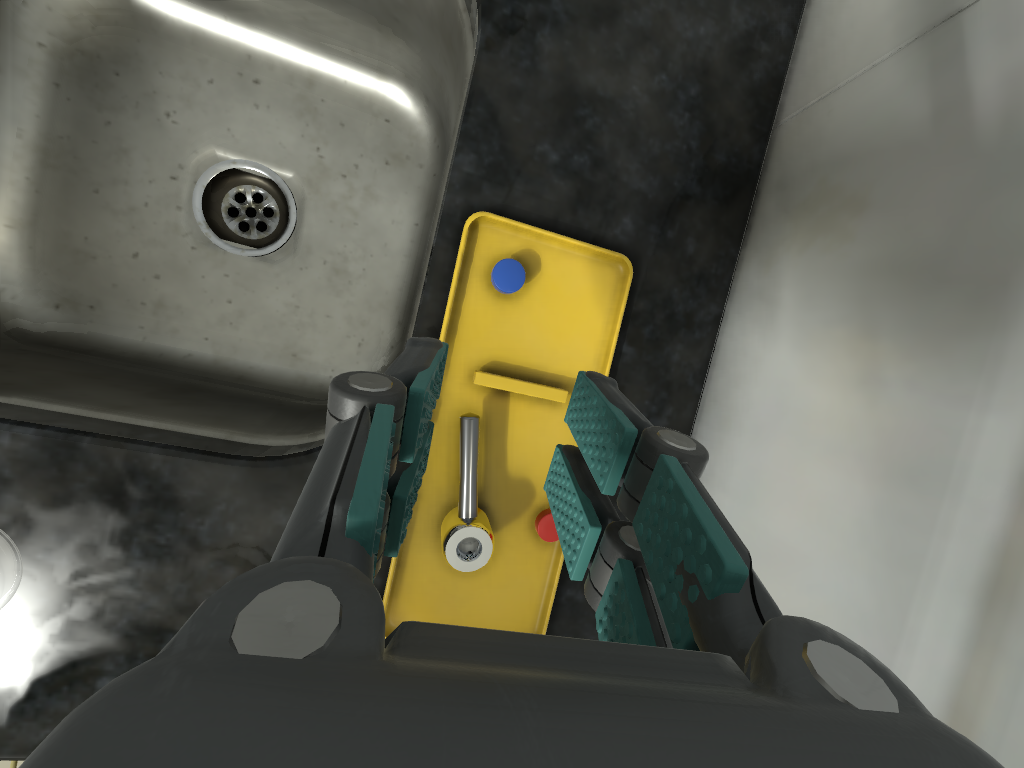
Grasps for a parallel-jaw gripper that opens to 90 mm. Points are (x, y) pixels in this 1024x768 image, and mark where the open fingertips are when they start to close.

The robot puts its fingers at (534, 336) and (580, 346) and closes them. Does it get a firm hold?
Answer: No

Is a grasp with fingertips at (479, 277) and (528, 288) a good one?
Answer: Yes

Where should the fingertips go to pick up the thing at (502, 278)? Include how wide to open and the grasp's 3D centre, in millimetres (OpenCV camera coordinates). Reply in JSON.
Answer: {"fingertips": [[483, 252], [526, 305]], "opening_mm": 41, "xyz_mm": [-4, -64, 241]}

